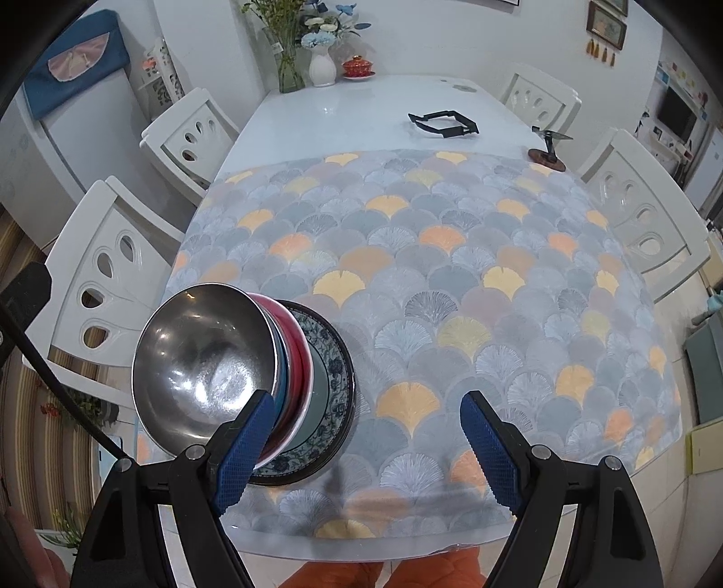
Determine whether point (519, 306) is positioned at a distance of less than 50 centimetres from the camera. yes
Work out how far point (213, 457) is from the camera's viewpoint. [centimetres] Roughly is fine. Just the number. 7
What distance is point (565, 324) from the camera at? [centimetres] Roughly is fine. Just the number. 27
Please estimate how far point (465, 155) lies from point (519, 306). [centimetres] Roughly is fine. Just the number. 31
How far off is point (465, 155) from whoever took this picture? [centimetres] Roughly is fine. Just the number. 42
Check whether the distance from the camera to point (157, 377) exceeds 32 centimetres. no
